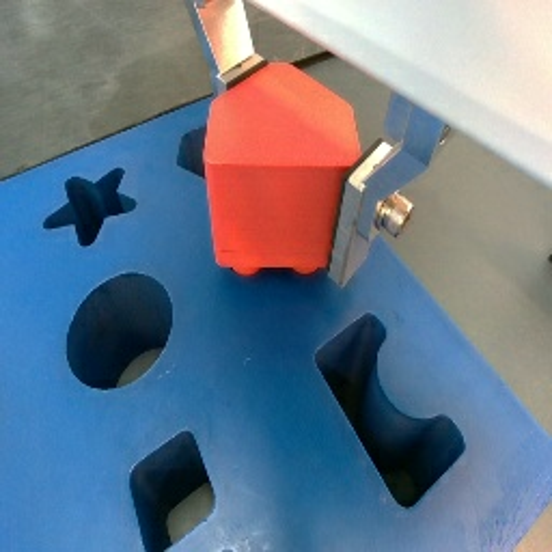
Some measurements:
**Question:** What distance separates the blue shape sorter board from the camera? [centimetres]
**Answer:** about 12.4cm

